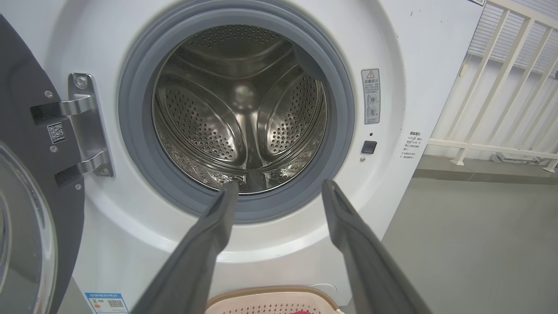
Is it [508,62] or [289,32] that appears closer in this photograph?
[289,32]

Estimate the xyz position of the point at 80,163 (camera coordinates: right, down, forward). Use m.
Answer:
(-0.247, -0.005, 0.253)

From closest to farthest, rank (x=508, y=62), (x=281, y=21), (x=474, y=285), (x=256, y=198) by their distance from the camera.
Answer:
(x=281, y=21) → (x=256, y=198) → (x=474, y=285) → (x=508, y=62)

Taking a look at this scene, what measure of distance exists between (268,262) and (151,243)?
21.1 cm

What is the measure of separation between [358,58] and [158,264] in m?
0.464

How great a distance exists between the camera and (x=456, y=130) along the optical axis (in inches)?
53.57

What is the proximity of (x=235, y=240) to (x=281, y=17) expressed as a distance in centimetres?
34.9

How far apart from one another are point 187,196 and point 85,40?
0.231 m

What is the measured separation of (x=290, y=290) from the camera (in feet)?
1.428

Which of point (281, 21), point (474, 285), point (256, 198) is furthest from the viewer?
point (474, 285)

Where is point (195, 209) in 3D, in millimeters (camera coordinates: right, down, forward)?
(-138, 69, 346)

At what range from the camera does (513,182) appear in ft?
4.536

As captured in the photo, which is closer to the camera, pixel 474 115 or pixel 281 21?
pixel 281 21

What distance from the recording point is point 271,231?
15.10 inches

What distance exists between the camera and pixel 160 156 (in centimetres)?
32.2

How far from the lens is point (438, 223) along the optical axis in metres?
1.122

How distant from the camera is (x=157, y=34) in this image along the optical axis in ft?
0.745

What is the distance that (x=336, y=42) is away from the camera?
0.822 ft

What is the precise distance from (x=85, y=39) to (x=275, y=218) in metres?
0.348

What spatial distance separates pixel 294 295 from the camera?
438 millimetres

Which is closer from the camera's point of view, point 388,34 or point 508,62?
point 388,34

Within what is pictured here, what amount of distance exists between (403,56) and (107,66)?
347 millimetres

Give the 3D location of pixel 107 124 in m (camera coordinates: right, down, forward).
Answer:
(-0.223, -0.056, 0.267)
